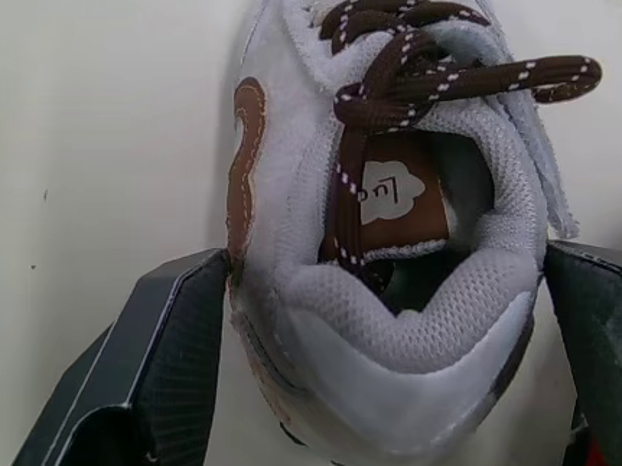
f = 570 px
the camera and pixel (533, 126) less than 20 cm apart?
Yes

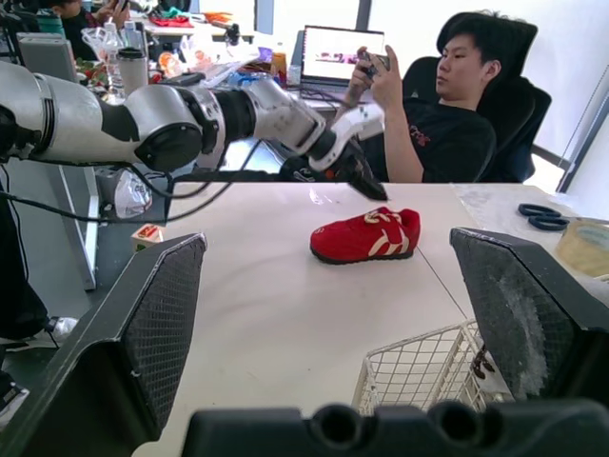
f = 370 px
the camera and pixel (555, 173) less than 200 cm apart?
Yes

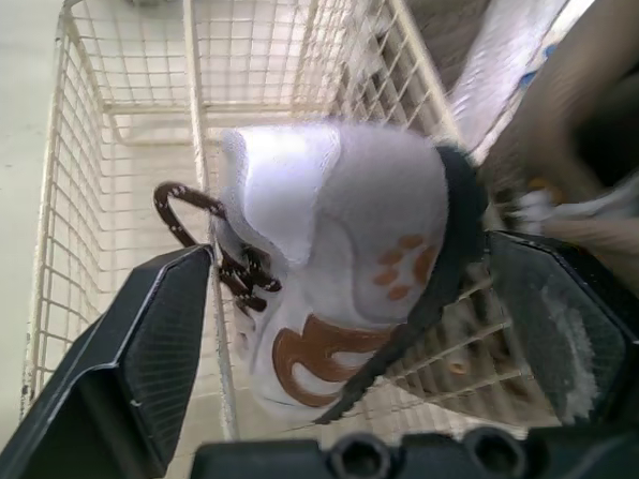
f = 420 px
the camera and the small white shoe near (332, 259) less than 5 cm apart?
No

